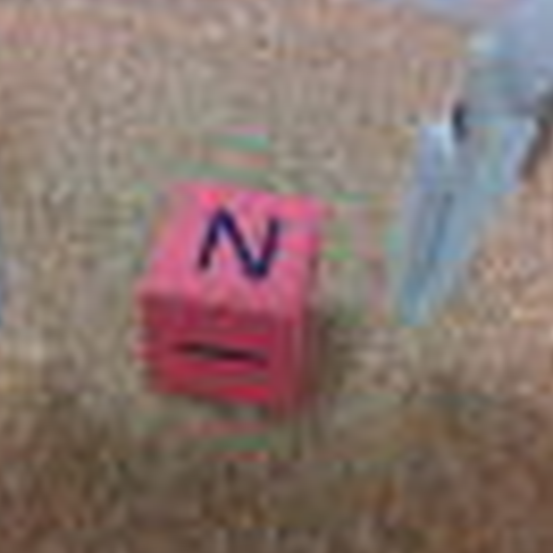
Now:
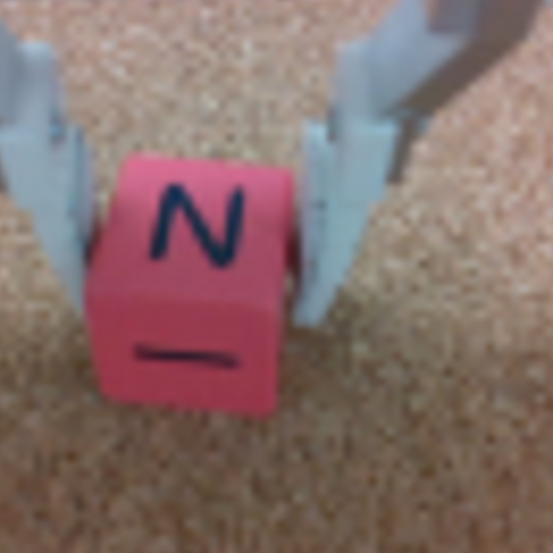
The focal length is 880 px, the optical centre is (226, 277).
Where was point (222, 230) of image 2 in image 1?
[258, 250]
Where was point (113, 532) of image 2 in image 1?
[149, 494]
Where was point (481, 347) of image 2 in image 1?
[477, 363]
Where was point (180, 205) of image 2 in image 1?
[224, 226]
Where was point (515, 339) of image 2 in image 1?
[508, 358]
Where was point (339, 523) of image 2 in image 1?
[341, 502]
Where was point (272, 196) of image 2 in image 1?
[301, 222]
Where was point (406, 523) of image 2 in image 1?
[398, 506]
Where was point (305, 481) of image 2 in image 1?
[315, 465]
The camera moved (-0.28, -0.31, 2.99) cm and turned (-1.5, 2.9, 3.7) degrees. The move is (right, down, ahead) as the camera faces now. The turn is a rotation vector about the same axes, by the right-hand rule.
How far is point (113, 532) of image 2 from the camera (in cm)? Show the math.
Same point in image 1: (149, 494)
Lens distortion: small
With the camera's turn undone = (149, 494) rotated by (1.5, -2.9, -3.7) degrees = (118, 477)
Parallax in y = 477 - 532 = -55 px
Pixels from centre = 477 - 277 = 200 px
Depth = (focal length × move down - pixels from centre × move ahead) / parallax = (880 × (-0.31) - 200 × 2.99) / (-55) = (-272.8 - 598) / (-55) = -870.8 / (-55) = 15.8 cm
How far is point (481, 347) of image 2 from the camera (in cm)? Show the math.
Same point in image 1: (477, 363)
Lens distortion: small
With the camera's turn undone = (477, 363) rotated by (1.5, -2.9, -3.7) degrees = (433, 324)
Parallax in x = 433 - 481 = -48 px
Pixels from centre = 433 - 226 = 207 px
Depth = (focal length × move right - pixels from centre × move ahead) / parallax = (880 × (-0.28) - 207 × 2.99) / (-48) = (-246.4 - 618.93) / (-48) = -865.33 / (-48) = 18.0 cm
